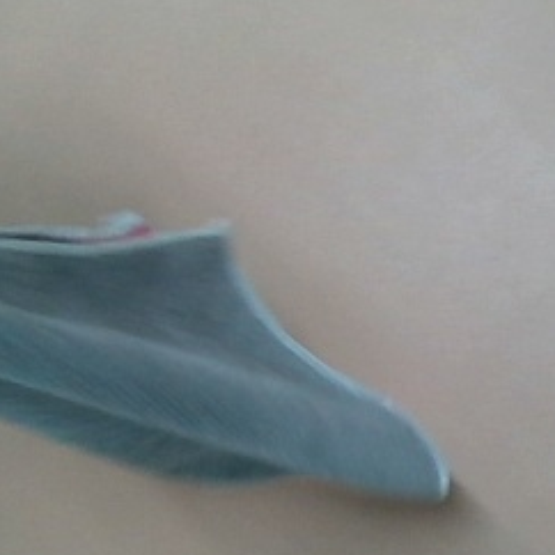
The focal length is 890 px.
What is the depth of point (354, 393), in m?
0.440
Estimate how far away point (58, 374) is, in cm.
47.3
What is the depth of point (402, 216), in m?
0.447
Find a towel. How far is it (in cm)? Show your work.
Pixel: (120, 338)
Opposite edges: (37, 429), (63, 227)
Size in pixels = sqrt((63 - 37)**2 + (429 - 227)**2) = 204 px
Actual size ~ 11.3 cm
Depth = focal length * actual size / size in pixels = 890 * 11.3 / 204 = 49.3 cm
